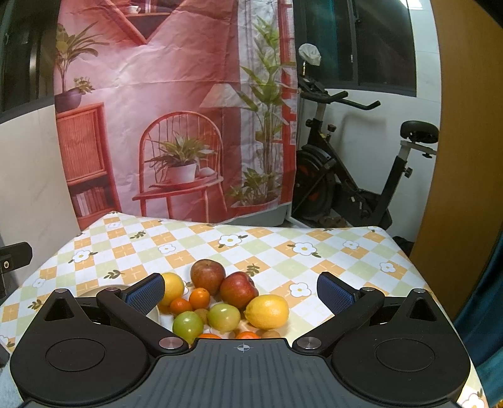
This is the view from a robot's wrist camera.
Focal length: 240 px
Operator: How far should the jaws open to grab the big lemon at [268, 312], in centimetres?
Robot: around 6.5 centimetres
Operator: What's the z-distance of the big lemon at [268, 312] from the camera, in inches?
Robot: around 12.3 inches
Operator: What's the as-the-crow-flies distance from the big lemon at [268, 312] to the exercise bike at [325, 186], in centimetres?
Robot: around 120.3 centimetres
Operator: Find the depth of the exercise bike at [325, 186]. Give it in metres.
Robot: around 1.363 metres
